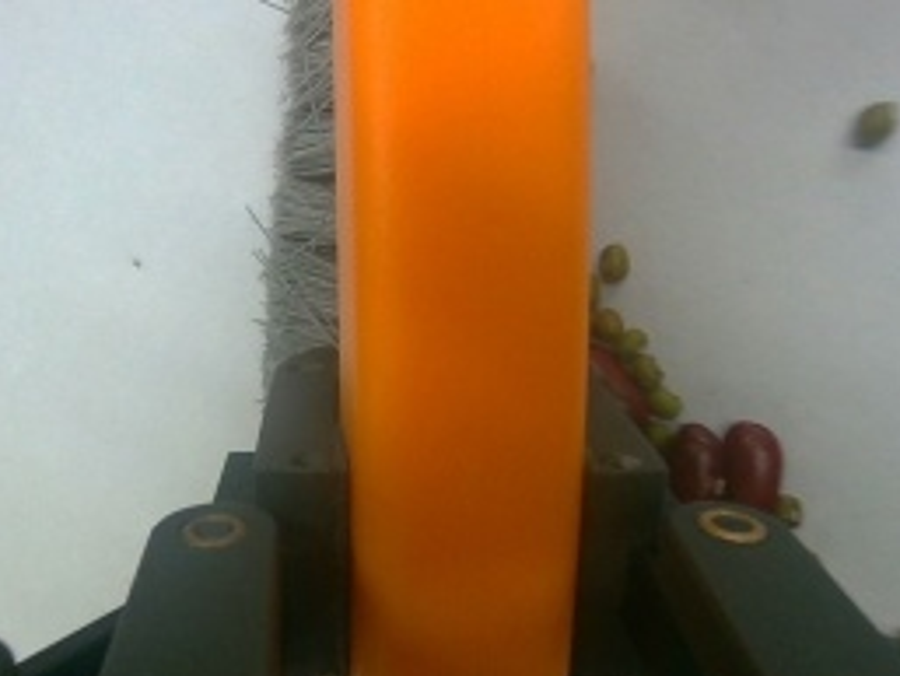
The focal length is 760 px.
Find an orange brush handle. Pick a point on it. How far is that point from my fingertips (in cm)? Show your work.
Where the fingertips would meet: at (430, 464), depth: about 11.2 cm
Orange brush handle: at (460, 75), depth: about 5.9 cm
Forward = object depth - fingertip depth = 5.9 - 11.2 = -5.3 cm
Right of the fingertips: about -0.2 cm
Down from the fingertips: about -3.3 cm
Straight-line distance = sqrt(forward^2 + right^2 + down^2) = sqrt((-5.3)^2 + (-0.2)^2 + (-3.3)^2) = 6.2 cm
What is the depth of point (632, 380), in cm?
11.2
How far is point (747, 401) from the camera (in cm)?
10.6
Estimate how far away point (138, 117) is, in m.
0.145
